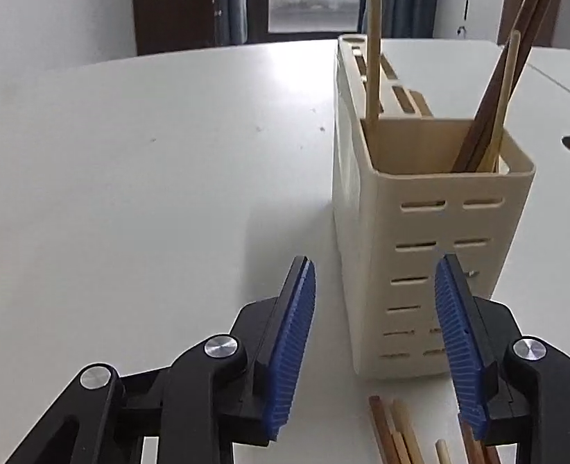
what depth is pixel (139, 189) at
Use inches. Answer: 17.0 inches.
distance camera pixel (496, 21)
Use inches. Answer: 74.3 inches.
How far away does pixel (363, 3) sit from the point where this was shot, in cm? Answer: 290.9 centimetres.
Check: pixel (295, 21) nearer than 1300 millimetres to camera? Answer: No.
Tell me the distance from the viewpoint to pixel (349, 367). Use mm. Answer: 270 millimetres.
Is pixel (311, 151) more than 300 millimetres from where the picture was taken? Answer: Yes.
